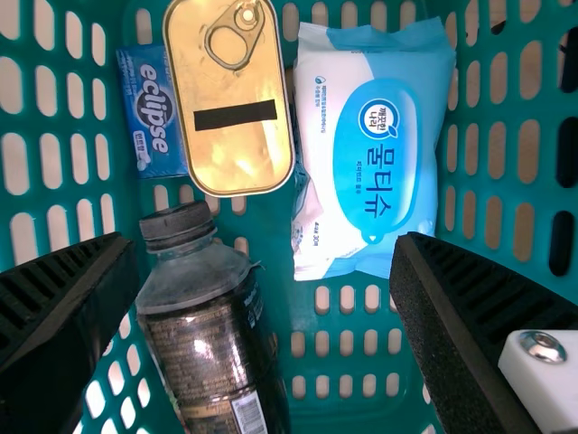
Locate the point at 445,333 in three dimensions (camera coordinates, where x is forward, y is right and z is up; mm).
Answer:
(76, 34, -26)

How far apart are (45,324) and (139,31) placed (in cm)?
20.3

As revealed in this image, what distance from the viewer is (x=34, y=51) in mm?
157

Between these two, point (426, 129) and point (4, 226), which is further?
point (426, 129)

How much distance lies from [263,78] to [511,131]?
0.387ft

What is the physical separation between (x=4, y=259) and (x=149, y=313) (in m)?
0.070

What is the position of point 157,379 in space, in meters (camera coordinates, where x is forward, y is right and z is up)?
(0.260, -0.098, -0.125)

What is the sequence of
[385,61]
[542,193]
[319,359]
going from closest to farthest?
[542,193] < [385,61] < [319,359]

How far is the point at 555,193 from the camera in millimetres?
132

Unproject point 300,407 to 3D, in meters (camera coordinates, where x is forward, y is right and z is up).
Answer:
(0.271, 0.009, -0.152)

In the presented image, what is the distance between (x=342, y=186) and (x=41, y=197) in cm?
14.5

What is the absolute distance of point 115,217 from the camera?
0.694ft

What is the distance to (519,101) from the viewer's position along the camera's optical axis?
5.82 inches

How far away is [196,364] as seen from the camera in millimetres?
189

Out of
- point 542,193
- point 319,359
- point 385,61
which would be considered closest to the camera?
point 542,193

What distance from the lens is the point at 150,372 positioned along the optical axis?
0.825 ft

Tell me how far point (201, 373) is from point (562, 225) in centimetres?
18.1

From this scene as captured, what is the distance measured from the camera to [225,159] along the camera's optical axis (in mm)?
185

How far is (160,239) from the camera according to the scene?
189 mm

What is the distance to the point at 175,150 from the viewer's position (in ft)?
0.689

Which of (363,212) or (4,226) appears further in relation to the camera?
(363,212)

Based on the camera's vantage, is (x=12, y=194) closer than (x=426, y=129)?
Yes

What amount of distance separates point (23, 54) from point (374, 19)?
0.614 ft
